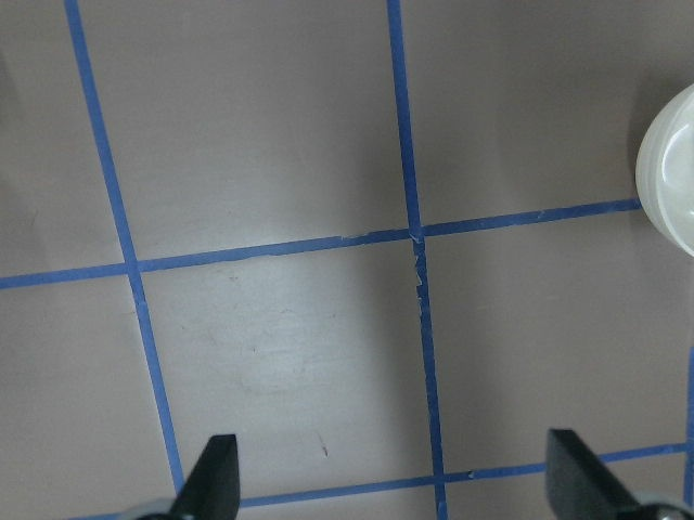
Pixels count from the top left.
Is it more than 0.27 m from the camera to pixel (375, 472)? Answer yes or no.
Yes
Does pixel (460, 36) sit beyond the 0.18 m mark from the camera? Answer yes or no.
Yes
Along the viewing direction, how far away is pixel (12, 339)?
Maybe 0.436 m.
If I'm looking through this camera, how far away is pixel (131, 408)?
0.453 m or so.
